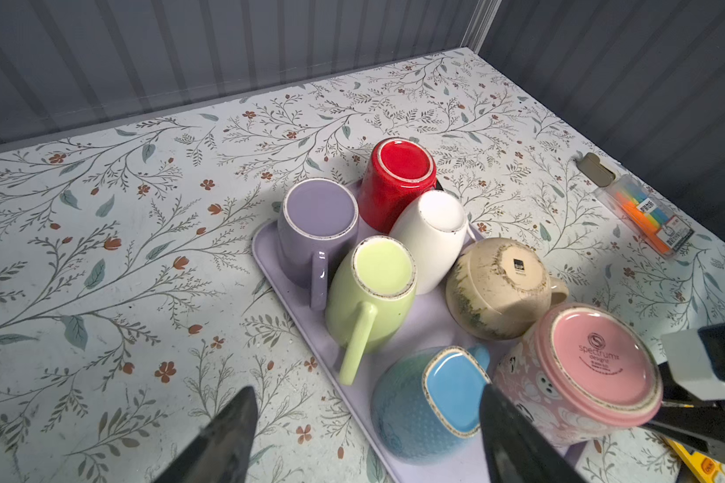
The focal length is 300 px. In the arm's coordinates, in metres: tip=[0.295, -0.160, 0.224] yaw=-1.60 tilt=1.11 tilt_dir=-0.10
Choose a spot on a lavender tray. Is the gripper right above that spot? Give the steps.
Lavender tray: at (429, 330)
Where the gripper would land: (327, 446)
Gap right in the picture ≈ 0.107 m
Gap up in the picture ≈ 0.102 m
Picture right, in the arm's axes = (cos(yaw), sin(yaw)) = (cos(-1.60), sin(-1.60)) = (-0.029, -1.000)
Picture up, in the arm's axes = (-sin(yaw), cos(yaw)) = (1.000, -0.029)
Move = gap right * picture right + gap up * picture up = 0.107 * (-0.029, -1.000) + 0.102 * (1.000, -0.029) = (0.099, -0.110) m
Goal = tip + move = (0.295, -0.160) + (0.099, -0.110) = (0.394, -0.270) m
Distance to move = sqrt(0.099^2 + (-0.110)^2) = 0.148 m
Lined up (within 0.02 m)? 0.148 >= 0.02, so no
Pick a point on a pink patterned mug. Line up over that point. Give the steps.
Pink patterned mug: at (585, 370)
Where the gripper would land: (327, 446)
Gap right in the picture ≈ 0.172 m
Gap up in the picture ≈ 0.036 m
Picture right, in the arm's axes = (cos(yaw), sin(yaw)) = (cos(-1.60), sin(-1.60)) = (-0.029, -1.000)
Picture up, in the arm's axes = (-sin(yaw), cos(yaw)) = (1.000, -0.029)
Move = gap right * picture right + gap up * picture up = 0.172 * (-0.029, -1.000) + 0.036 * (1.000, -0.029) = (0.031, -0.173) m
Goal = tip + move = (0.295, -0.160) + (0.031, -0.173) = (0.326, -0.333) m
Distance to move = sqrt(0.031^2 + (-0.173)^2) = 0.176 m
Lined up already (within 0.02 m)? 0.176 >= 0.02, so no
